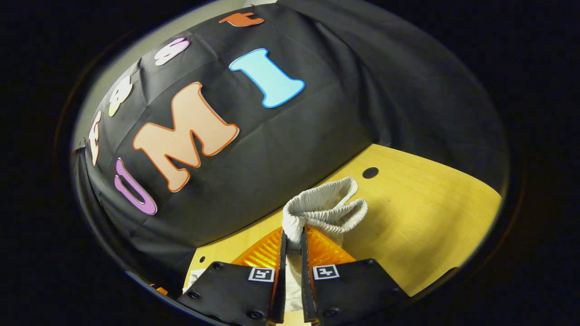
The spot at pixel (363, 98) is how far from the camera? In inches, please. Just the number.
20.1

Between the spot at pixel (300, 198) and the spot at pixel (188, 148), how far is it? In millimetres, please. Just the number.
443

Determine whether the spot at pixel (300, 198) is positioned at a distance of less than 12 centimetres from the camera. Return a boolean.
false

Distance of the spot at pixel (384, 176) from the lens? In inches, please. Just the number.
14.8

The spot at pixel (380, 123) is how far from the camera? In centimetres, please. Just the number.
56.0

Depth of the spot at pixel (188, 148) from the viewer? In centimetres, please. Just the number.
40.2

